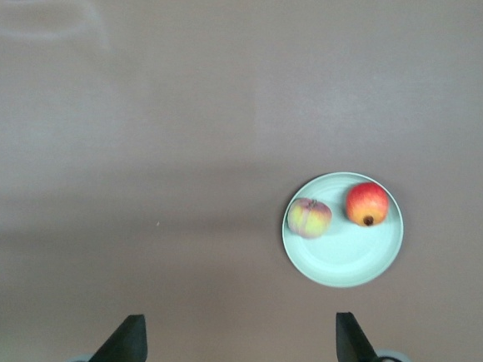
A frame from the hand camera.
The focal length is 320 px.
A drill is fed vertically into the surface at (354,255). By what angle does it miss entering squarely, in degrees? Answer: 2°
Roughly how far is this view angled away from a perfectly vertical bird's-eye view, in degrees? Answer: 12°
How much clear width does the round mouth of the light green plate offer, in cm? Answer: 21 centimetres
